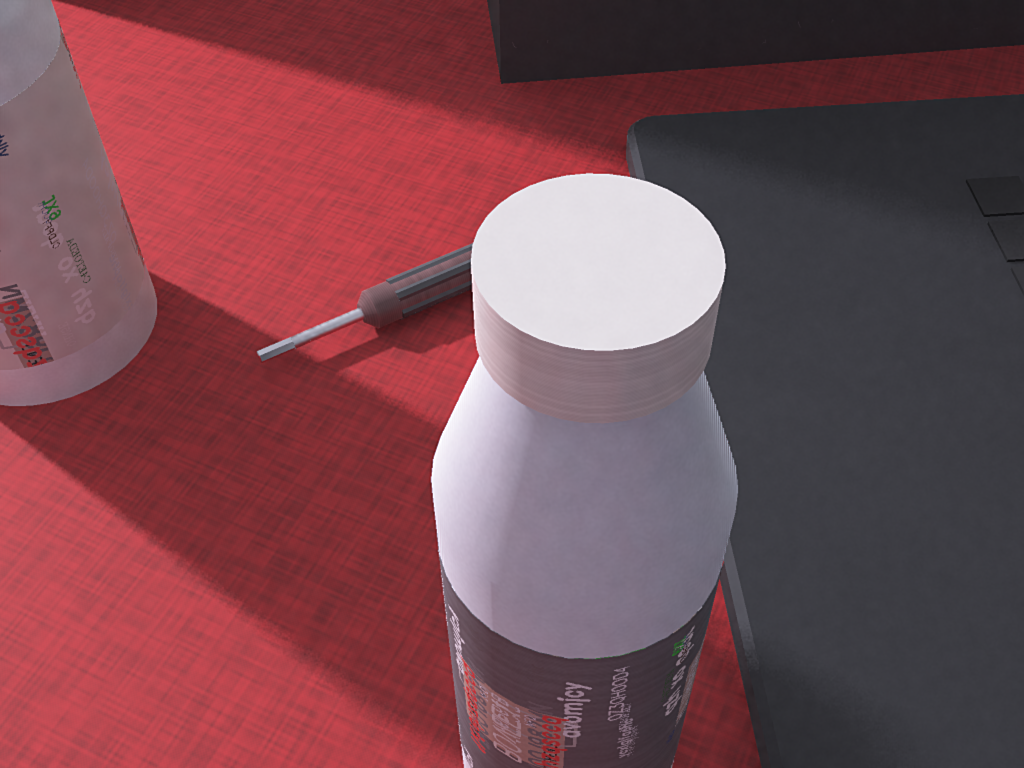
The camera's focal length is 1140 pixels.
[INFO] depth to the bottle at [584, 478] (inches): 5.7
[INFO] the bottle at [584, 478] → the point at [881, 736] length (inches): 5.1
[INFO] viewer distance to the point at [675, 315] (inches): 5.1
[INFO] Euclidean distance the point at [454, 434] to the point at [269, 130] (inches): 10.0
